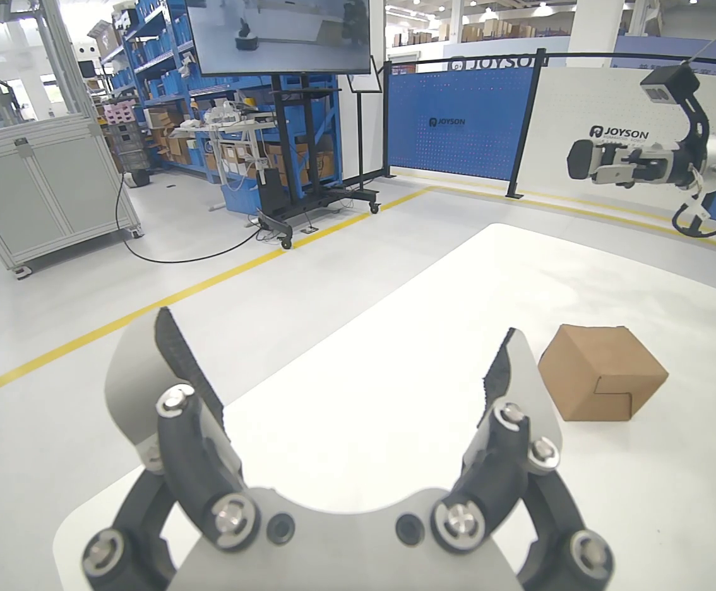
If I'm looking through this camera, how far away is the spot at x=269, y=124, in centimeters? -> approximately 227.2 cm
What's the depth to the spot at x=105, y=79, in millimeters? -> approximately 4621 mm
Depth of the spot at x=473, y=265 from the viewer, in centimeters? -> approximately 63.6 cm
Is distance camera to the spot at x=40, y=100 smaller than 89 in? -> nope
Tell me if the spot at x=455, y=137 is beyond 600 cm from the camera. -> nope
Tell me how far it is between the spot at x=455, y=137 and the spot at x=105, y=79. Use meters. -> approximately 5.622 m
